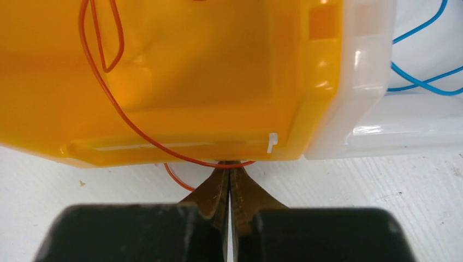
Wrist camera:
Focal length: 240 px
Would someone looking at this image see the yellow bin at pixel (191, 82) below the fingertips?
No
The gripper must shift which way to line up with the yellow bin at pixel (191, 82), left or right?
left
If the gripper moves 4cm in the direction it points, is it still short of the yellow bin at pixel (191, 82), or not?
No
